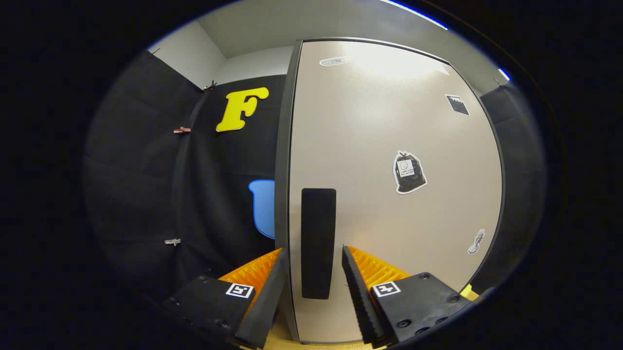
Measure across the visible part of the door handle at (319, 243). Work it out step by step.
True size ≈ 3.0 cm
Opposite edges: (300, 243), (334, 244)
Size in pixels = √((334 - 300)² + (244 - 243)²) = 34 px
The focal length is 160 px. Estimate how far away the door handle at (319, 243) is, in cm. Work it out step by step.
Distance = focal length · true size / size in pixels = 160 · 3.0 / 34 = 14.1 cm
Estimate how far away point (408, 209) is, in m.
0.144
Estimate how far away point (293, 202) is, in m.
0.161
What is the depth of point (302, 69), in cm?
18.9
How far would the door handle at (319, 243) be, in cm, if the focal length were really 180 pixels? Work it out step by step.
Distance = focal length · true size / size in pixels = 180 · 3.0 / 34 = 15.9 cm
